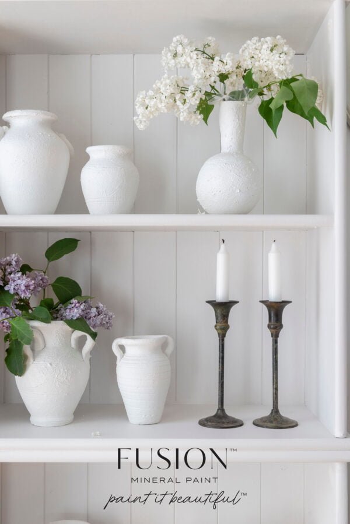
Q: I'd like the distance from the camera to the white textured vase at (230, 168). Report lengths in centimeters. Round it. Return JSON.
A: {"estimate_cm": 162}
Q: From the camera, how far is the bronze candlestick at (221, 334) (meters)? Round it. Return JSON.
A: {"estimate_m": 1.66}
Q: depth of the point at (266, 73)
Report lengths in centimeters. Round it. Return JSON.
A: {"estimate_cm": 161}
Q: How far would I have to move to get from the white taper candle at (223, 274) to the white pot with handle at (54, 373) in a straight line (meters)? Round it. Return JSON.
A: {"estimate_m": 0.36}
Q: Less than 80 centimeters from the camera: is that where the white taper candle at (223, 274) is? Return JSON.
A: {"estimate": false}
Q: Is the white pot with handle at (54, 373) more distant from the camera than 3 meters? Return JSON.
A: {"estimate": false}
